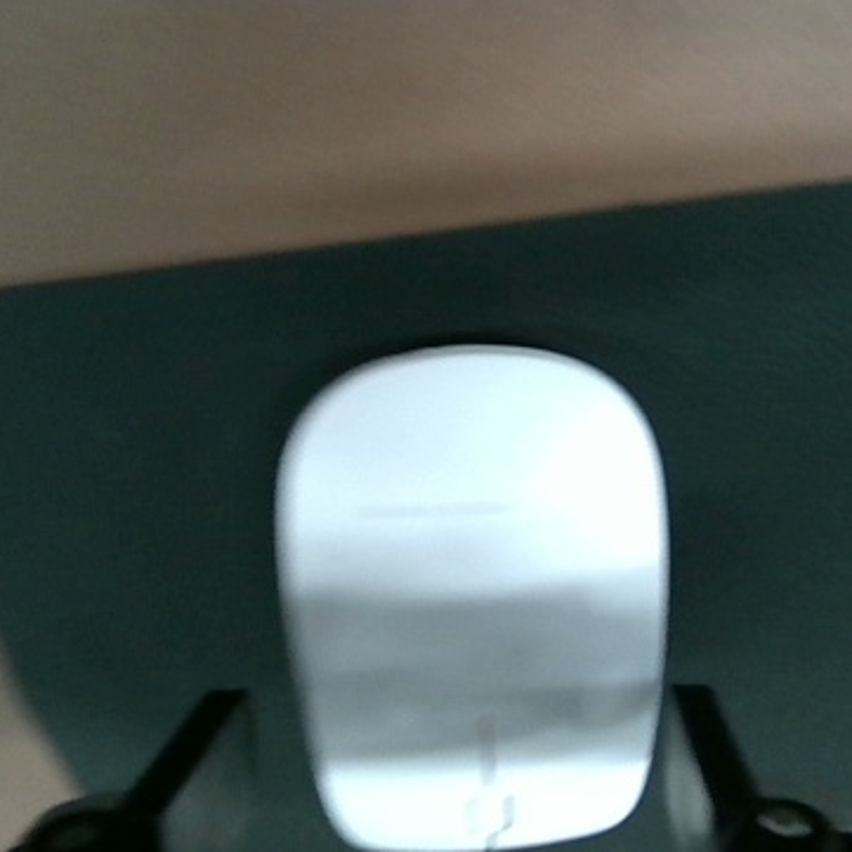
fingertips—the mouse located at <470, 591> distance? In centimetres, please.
3.2
